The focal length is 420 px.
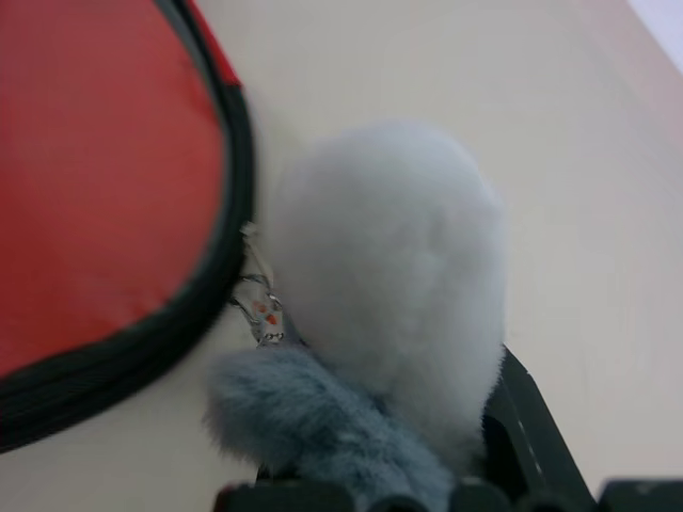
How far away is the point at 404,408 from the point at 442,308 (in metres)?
0.02

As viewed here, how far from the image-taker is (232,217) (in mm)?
173

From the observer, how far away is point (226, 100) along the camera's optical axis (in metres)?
0.18

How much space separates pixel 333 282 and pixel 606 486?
1.67 inches

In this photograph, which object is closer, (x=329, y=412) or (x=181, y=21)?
(x=329, y=412)

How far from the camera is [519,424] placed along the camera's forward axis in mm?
61

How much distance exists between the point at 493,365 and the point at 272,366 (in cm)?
3.4

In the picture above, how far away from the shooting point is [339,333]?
0.211ft

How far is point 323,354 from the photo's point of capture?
6.5cm

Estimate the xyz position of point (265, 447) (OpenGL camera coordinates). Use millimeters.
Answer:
(-10, -26, -58)

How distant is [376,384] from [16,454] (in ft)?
0.42

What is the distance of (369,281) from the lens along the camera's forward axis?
0.208 ft

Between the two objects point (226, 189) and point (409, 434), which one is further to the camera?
point (226, 189)

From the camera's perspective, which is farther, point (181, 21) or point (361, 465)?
point (181, 21)

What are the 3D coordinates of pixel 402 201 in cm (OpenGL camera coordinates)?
(1.0, 0.9, -6.5)

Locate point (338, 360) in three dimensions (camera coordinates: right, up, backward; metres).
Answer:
(0.000, -0.016, -0.064)

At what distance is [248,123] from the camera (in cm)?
18.9

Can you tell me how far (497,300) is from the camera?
6.6 centimetres

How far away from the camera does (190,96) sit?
0.586ft

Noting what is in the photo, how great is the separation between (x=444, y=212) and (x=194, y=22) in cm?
17.6
